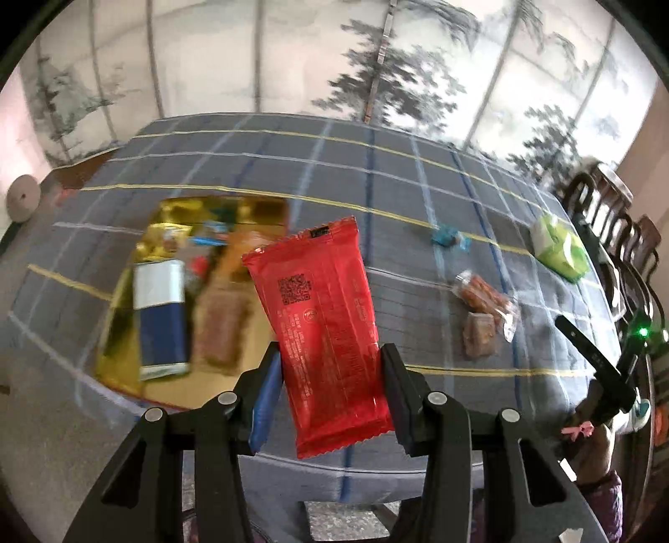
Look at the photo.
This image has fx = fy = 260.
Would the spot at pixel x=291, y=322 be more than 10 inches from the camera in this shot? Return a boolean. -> false
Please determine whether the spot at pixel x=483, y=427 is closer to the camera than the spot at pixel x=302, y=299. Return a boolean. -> true
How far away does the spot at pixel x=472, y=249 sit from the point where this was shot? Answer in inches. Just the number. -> 13.8
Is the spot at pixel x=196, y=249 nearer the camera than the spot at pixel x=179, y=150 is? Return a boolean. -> true
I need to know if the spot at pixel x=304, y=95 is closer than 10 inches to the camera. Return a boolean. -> false
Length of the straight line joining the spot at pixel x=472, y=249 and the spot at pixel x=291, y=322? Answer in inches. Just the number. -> 13.4
